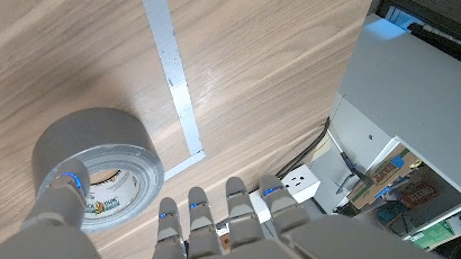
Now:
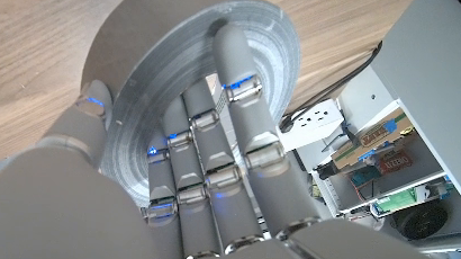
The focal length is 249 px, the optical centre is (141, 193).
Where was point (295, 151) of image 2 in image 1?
[312, 199]
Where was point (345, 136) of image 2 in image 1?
[355, 176]
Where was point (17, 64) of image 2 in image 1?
[11, 200]
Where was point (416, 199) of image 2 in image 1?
[453, 232]
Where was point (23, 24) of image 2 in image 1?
[11, 176]
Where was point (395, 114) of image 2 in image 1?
[398, 150]
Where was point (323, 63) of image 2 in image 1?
[280, 143]
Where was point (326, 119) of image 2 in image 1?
[304, 184]
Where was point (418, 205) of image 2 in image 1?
[459, 238]
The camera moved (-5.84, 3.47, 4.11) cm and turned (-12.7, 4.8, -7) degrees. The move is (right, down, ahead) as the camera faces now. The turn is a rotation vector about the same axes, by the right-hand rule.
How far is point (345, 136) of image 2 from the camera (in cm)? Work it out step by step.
Match in image 1: (355, 176)
Lens distortion: small, but non-square pixels can throw off triangulation
Depth by eye ≈ 149.9 cm
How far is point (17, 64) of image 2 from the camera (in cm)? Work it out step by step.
Match in image 1: (11, 200)
Lens distortion: small, but non-square pixels can throw off triangulation
Depth by eye ≈ 23.5 cm
